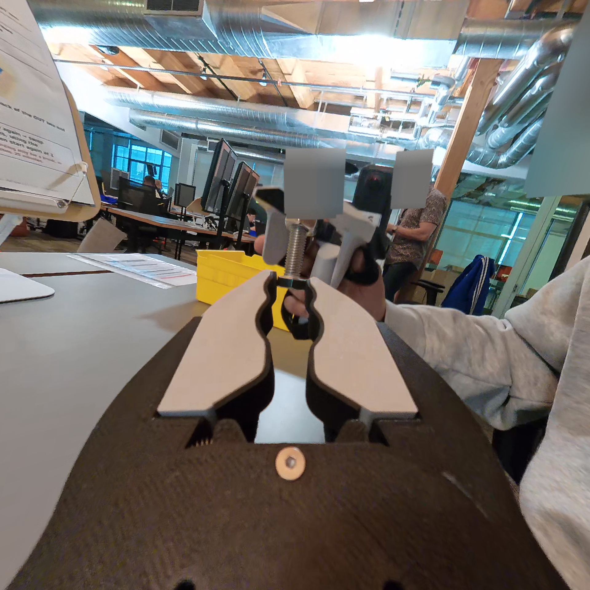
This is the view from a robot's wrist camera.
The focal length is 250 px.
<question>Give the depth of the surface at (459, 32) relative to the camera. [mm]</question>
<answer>1880</answer>
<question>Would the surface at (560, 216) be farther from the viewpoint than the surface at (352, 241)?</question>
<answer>Yep.</answer>
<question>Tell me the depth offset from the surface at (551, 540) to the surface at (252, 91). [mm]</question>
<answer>4621</answer>
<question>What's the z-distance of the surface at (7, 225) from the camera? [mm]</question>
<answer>343</answer>
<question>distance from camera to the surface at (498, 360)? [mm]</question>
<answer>305</answer>
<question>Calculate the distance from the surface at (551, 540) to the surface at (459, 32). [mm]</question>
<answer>2961</answer>
